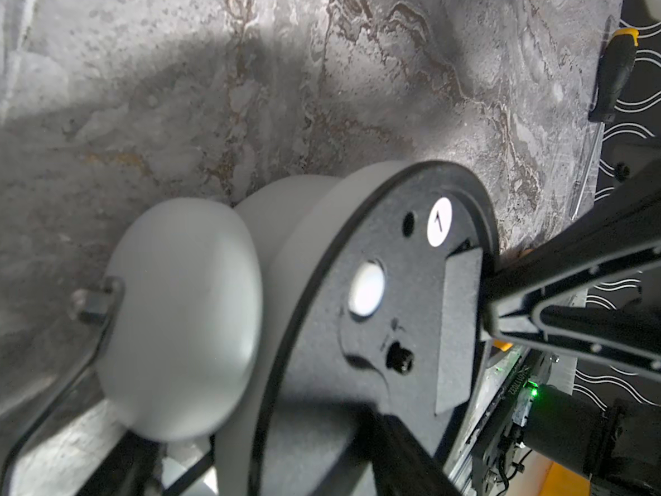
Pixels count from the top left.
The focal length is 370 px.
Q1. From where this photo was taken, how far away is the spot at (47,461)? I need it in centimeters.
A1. Looks like 8.6 centimeters.

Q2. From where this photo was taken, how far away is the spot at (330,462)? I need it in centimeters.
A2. Looks like 8.7 centimeters.

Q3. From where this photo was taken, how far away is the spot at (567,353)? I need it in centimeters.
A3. Looks like 17.2 centimeters.

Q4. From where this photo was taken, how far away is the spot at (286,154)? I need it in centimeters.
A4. Looks like 12.5 centimeters.

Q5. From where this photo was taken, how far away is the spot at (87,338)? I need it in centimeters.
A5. Looks like 8.7 centimeters.

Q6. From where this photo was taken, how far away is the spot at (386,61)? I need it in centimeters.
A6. Looks like 15.5 centimeters.

